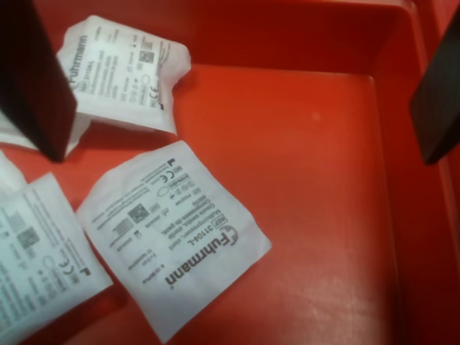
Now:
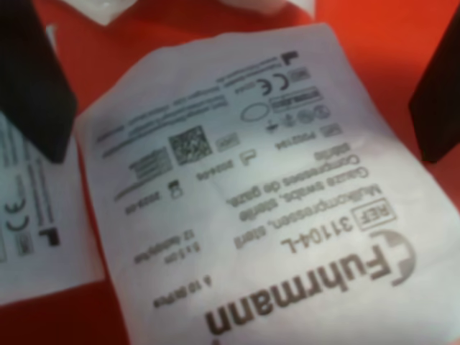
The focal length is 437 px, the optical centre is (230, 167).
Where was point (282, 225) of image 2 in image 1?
[186, 235]
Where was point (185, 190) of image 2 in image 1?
[142, 233]
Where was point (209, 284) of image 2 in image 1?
[163, 267]
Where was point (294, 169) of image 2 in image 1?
[185, 211]
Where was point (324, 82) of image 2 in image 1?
[189, 170]
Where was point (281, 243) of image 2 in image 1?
[187, 242]
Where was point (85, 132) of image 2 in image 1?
[84, 220]
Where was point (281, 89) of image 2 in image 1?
[171, 178]
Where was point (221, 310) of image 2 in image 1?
[171, 275]
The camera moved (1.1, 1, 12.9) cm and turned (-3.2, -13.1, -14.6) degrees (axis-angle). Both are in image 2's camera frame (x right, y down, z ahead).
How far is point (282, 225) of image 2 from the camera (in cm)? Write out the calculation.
Same point in image 1: (186, 235)
Lens distortion: small
Without the rotation = (186, 235) rotated by (3.2, 13.1, 14.6) degrees = (273, 210)
Disparity in y = 210 - 225 = -15 px
Pixels from centre = 210 - 167 = 43 px
Depth = (focal length × move down - pixels from centre × move ahead) / disparity = (437 × 1 - 43 × 12.9) / (-15) = (437 - 554.7) / (-15) = -117.7 / (-15) = 7.8 cm
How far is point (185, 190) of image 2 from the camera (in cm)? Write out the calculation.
Same point in image 1: (142, 233)
Lens distortion: small
Without the rotation = (142, 233) rotated by (3.2, 13.1, 14.6) degrees = (232, 196)
Disparity in x = 232 - 185 = 47 px
Pixels from centre = 232 - 230 = 2 px
Depth = (focal length × move right - pixels from centre × move ahead) / disparity = (437 × 1.1 - 2 × 12.9) / 47 = (480.7 - 25.8) / 47 = 454.9 / 47 = 9.7 cm
